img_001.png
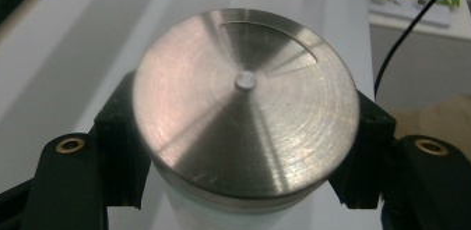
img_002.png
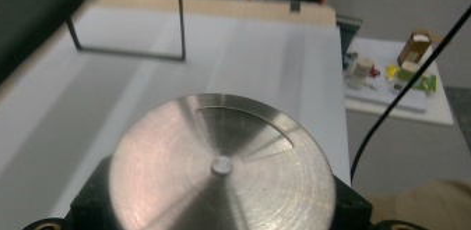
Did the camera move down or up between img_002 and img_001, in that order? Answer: down
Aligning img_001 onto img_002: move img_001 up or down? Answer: down
